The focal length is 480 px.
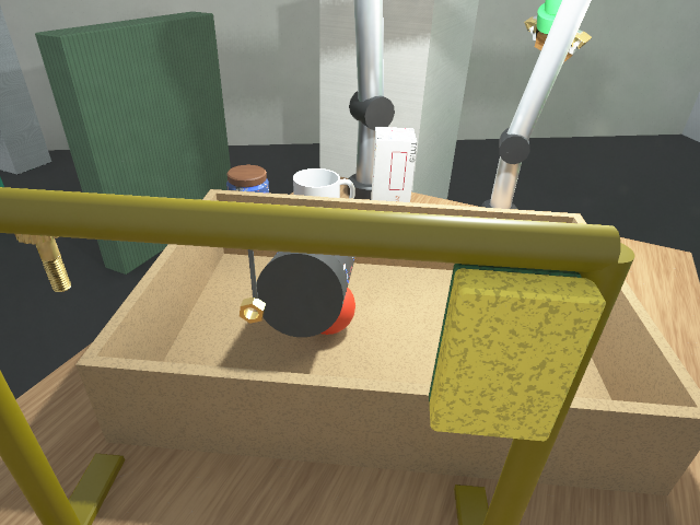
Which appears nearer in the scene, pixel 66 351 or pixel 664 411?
pixel 664 411

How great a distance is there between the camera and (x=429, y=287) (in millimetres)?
782

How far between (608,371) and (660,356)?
11.2 centimetres

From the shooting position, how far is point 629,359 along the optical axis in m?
0.56

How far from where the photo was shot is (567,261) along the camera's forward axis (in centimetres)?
22.8

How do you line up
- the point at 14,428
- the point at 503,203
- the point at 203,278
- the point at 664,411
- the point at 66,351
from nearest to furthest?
the point at 14,428 → the point at 664,411 → the point at 203,278 → the point at 503,203 → the point at 66,351

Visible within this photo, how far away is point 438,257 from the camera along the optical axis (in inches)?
9.17

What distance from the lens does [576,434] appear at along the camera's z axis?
1.496ft

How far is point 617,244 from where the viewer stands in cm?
22.5

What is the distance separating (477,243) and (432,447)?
1.067 ft

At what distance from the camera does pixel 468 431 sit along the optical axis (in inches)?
11.04

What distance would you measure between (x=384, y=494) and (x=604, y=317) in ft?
1.09

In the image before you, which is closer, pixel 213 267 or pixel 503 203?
pixel 213 267

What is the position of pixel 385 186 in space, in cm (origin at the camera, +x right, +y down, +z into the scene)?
(6.2, -13.4, 84.0)

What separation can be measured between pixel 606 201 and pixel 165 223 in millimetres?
2788

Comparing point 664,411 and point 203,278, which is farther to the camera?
point 203,278

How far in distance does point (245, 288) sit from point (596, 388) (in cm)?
52.0

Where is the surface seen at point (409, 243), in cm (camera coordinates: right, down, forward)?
(2.9, -0.9, 22.9)

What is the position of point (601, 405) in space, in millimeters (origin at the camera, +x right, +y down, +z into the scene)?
(231, 131, 440)

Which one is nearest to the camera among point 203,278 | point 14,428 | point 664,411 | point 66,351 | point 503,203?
point 14,428

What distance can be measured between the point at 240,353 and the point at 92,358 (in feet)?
0.67

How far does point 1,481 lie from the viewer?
485 mm

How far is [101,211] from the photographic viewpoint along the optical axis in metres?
0.23
